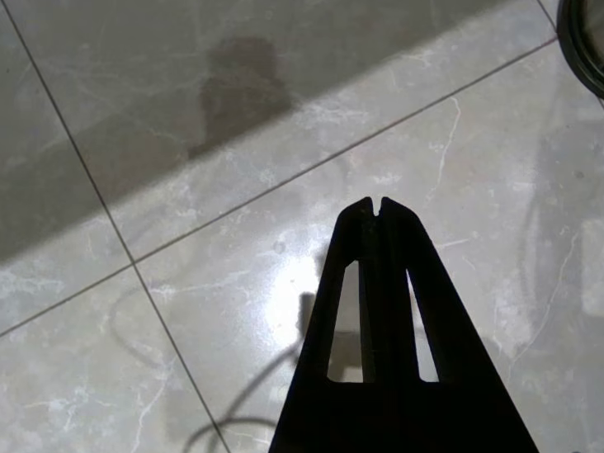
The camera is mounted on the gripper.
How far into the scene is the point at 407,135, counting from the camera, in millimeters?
648 mm.
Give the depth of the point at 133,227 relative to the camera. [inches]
25.4 in.
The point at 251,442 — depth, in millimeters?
601 mm.
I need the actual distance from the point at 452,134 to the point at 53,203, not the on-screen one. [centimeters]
48.5 cm.
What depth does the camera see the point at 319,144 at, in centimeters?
65.2 cm.
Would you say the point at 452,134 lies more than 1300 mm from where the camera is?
No.
